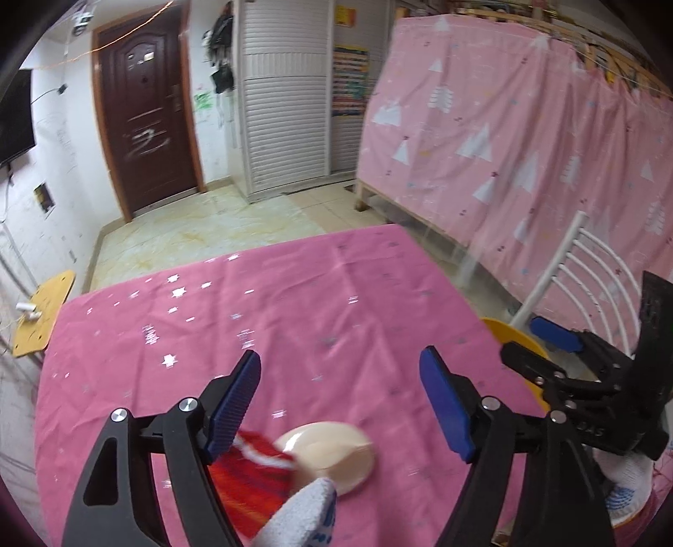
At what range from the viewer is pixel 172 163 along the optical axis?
1827 mm

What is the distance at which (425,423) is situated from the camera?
184mm

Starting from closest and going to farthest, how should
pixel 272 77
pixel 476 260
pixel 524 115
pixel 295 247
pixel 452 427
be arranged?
1. pixel 452 427
2. pixel 295 247
3. pixel 524 115
4. pixel 476 260
5. pixel 272 77

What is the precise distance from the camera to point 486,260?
1123mm

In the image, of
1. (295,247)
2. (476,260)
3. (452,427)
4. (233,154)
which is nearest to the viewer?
(452,427)

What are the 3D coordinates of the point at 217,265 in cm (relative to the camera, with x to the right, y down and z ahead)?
(-15.6, -2.7, 30.8)

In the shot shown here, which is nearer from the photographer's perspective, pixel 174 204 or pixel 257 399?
pixel 257 399

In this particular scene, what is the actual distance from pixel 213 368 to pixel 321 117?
2134 millimetres

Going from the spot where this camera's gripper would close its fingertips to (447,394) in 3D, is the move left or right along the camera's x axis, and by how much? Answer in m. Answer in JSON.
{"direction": "right", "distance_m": 0.039}

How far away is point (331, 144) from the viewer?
203.6cm

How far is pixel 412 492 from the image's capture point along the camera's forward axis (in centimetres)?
14.1

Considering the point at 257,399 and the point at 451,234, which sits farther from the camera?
the point at 451,234

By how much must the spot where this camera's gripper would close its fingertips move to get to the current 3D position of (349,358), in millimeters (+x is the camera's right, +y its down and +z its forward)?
(11, 30, 98)

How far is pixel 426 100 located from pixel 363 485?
5.221 ft

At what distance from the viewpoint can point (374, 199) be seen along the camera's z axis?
178.9 cm

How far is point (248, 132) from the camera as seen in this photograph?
61.05 inches

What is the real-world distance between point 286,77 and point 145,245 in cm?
163.8

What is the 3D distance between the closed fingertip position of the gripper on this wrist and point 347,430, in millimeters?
85

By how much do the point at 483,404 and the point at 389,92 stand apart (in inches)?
68.37

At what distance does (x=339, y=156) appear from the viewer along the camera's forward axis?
2161 millimetres

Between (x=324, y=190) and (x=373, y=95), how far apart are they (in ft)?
3.178

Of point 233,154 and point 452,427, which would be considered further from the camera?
point 233,154

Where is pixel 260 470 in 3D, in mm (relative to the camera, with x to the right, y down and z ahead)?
(-50, 117, 129)

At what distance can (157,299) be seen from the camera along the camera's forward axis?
26.1 cm

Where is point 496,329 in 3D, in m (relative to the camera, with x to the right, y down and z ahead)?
(0.300, 0.080, 0.419)

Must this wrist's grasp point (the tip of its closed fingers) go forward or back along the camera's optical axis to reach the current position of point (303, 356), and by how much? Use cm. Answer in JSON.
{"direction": "forward", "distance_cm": 9.7}

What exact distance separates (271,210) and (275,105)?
0.828 metres
